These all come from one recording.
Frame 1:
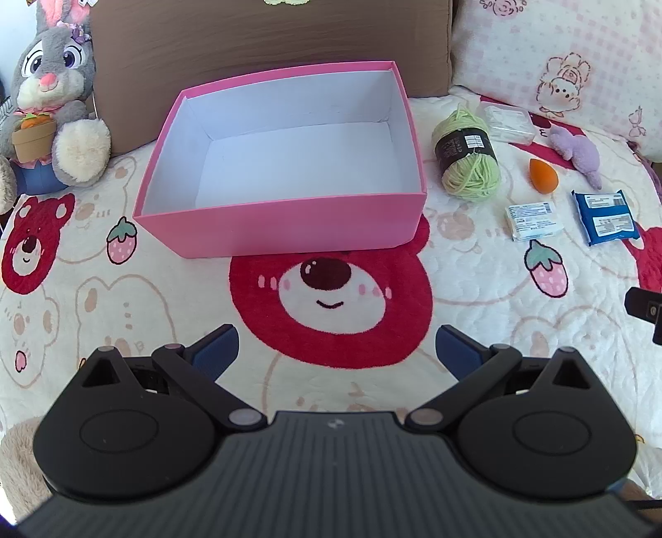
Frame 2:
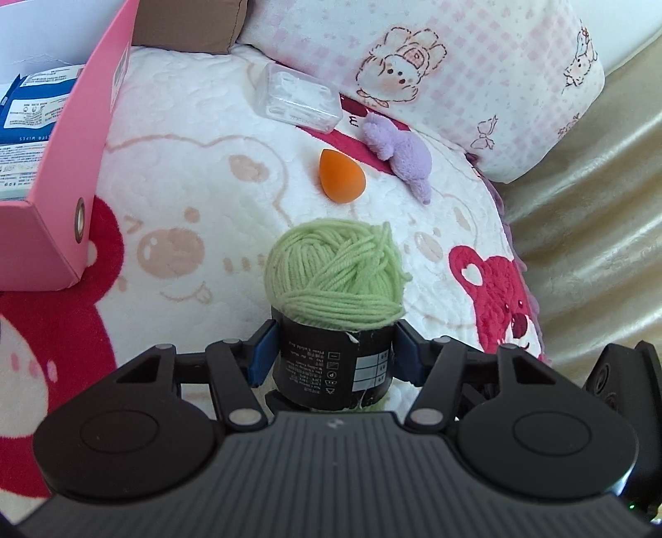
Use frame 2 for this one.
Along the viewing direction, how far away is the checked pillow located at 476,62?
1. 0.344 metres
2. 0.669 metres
1
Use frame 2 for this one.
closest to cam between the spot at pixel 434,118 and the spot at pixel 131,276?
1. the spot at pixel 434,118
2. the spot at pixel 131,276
2
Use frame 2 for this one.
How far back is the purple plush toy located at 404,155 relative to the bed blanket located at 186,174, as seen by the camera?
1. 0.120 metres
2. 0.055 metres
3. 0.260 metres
1
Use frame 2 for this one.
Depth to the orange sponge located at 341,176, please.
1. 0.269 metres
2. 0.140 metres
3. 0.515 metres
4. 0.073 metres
1
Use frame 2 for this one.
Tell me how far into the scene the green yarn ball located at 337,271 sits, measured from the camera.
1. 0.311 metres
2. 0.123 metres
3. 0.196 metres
2
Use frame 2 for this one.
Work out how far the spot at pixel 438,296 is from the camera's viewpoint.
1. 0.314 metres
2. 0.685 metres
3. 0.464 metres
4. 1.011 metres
1
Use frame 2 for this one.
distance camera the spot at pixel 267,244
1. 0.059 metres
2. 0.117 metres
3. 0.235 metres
3
